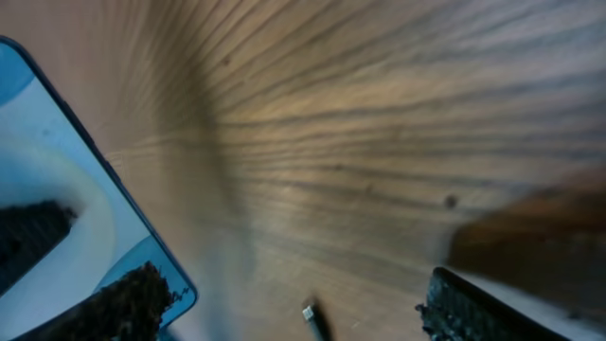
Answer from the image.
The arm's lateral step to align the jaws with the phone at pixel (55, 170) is 9.9cm left.
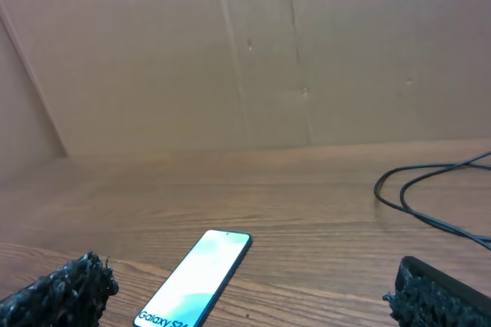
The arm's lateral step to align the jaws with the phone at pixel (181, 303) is 8.4cm left.
